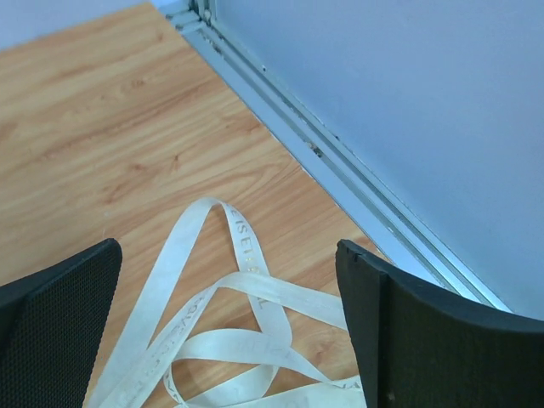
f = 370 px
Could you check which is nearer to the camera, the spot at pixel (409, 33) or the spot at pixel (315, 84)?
the spot at pixel (409, 33)
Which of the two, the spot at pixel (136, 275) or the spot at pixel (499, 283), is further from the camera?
the spot at pixel (499, 283)
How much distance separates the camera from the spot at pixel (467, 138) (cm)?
31.4 cm
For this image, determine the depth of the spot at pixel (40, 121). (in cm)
37.4 cm
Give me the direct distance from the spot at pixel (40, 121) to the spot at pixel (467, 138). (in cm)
41.9 cm
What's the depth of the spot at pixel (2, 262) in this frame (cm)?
29.3 cm
